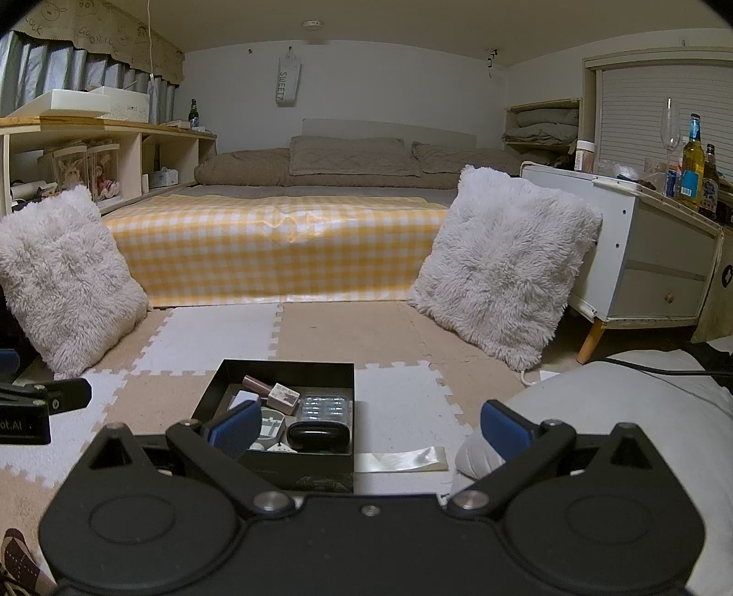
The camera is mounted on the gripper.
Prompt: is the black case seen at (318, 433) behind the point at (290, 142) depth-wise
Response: No.

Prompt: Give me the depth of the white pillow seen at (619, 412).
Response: Around 28.5 centimetres.

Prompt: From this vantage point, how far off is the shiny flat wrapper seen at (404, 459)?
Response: That's 41.7 centimetres.

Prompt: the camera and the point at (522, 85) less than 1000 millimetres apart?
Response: No.

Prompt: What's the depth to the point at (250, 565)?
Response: It's about 3.9 centimetres away.

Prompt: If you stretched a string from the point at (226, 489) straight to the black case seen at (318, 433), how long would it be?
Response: Somewhere around 36.7 centimetres.

